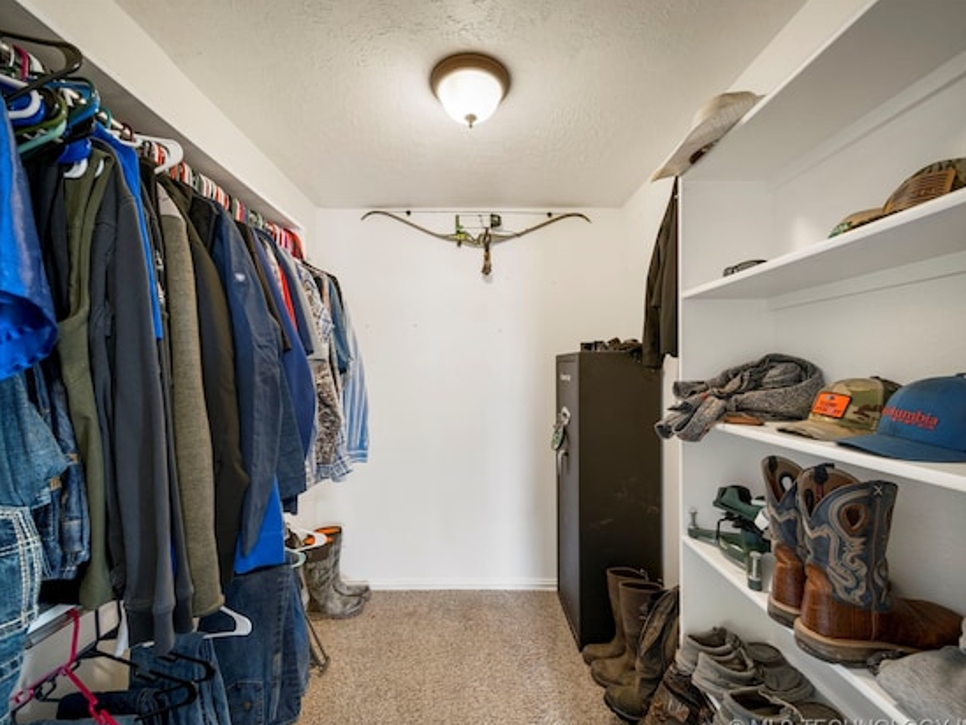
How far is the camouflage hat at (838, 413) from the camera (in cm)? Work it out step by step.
Endpoints: (779, 426), (892, 394)
Real span ~ 23.6 cm
Apparent span = sqrt((892 - 779)**2 + (426 - 394)**2) = 117 px
Focal length ~ 410 px
Depth = focal length * real span / apparent span = 410 * 23.6 / 117 = 82.7 cm
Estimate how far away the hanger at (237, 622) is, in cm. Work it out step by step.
Endpoints: (204, 631), (252, 631)
Real span ~ 11.7 cm
Apparent span = 252 - 204 = 48 px
Depth = focal length * real span / apparent span = 410 * 11.7 / 48 = 99.9 cm
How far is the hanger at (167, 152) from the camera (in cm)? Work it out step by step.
Endpoints: (132, 146), (184, 154)
Real span ~ 11.7 cm
Apparent span = sqrt((184 - 132)**2 + (154 - 146)**2) = 53 px
Depth = focal length * real span / apparent span = 410 * 11.7 / 53 = 90.5 cm
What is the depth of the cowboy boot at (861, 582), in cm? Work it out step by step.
Endpoints: (847, 474), (847, 666)
Real span ~ 33.4 cm
Apparent span = 666 - 474 = 192 px
Depth = focal length * real span / apparent span = 410 * 33.4 / 192 = 71.3 cm
